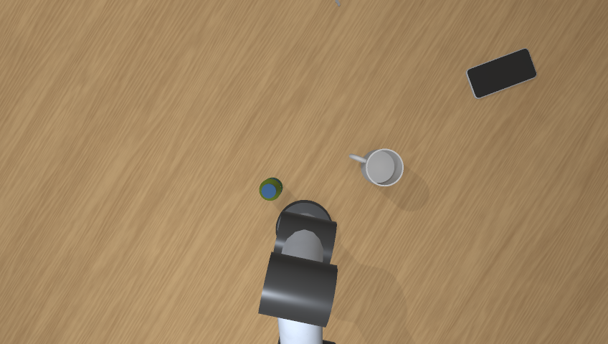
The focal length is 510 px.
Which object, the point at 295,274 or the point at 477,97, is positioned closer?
the point at 295,274

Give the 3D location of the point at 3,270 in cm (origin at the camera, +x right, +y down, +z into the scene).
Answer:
(-70.2, 23.0, 118.1)

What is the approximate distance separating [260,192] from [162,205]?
25.9cm

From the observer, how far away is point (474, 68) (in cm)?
115.8

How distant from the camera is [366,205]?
117.6 centimetres

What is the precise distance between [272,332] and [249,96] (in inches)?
21.76

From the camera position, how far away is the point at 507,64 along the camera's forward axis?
3.800ft

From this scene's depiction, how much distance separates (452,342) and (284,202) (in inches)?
20.14

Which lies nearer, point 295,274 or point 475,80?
point 295,274

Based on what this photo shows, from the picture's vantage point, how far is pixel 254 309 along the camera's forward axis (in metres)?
1.183

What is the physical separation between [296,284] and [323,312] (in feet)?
0.188

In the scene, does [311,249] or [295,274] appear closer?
[295,274]

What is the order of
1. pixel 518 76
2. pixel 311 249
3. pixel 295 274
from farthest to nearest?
pixel 518 76 > pixel 311 249 > pixel 295 274

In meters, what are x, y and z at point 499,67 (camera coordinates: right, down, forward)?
(0.447, -0.241, 1.158)

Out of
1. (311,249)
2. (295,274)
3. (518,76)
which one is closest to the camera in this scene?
(295,274)

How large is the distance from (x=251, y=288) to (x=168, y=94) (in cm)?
48.9

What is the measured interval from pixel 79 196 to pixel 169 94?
31.6cm

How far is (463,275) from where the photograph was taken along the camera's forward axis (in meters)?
1.180

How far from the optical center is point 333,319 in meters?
1.183

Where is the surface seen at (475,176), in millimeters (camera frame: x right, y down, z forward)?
(397, 11, 1174)

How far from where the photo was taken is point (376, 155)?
1169 millimetres

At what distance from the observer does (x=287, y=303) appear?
2.500 ft

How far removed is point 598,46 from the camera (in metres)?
1.165
